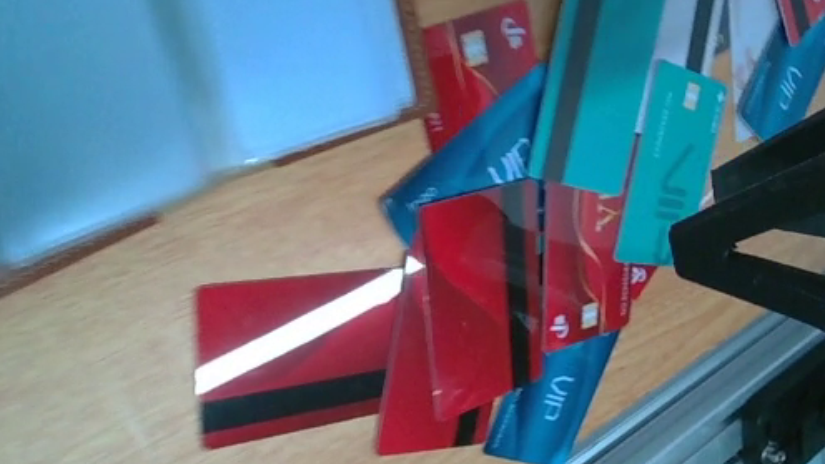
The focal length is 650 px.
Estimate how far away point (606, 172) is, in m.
0.264
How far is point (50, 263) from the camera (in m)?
0.170
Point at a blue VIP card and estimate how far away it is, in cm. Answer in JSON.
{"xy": [677, 147], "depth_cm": 28.5}
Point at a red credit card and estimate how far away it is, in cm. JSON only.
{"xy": [481, 52], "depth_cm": 22.4}
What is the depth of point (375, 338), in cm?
22.8
